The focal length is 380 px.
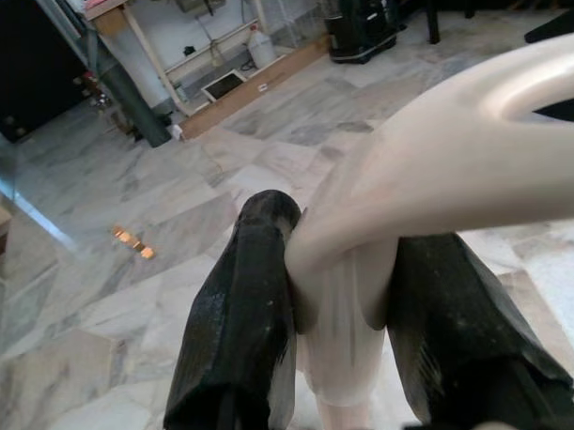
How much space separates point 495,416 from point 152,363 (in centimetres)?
111.7

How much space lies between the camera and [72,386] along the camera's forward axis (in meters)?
1.094

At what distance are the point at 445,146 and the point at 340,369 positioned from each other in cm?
5.7

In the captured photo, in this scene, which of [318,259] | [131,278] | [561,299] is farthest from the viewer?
[131,278]

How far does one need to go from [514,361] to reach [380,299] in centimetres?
2.9

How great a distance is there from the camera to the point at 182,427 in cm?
7.4

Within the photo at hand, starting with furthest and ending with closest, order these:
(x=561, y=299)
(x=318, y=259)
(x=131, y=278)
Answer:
(x=131, y=278), (x=561, y=299), (x=318, y=259)

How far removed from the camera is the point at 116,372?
3.510 ft

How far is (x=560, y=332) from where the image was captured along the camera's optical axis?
0.746 m

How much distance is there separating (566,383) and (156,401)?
105.5cm

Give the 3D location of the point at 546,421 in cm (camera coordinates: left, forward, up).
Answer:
(-4.7, 6.8, -3.7)

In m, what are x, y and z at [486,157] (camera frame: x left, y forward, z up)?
(-0.037, 0.069, 0.011)

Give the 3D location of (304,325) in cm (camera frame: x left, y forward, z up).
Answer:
(-0.4, 7.8, -2.3)

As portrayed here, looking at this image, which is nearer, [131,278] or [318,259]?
[318,259]

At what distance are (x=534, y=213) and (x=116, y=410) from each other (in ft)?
3.758

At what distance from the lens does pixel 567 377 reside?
0.074 meters

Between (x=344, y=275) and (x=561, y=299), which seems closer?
(x=344, y=275)

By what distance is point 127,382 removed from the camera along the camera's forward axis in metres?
1.029

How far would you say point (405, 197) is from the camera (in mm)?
76

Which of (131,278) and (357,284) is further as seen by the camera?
(131,278)

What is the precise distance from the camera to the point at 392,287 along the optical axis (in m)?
0.074

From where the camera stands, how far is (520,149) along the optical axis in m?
0.067
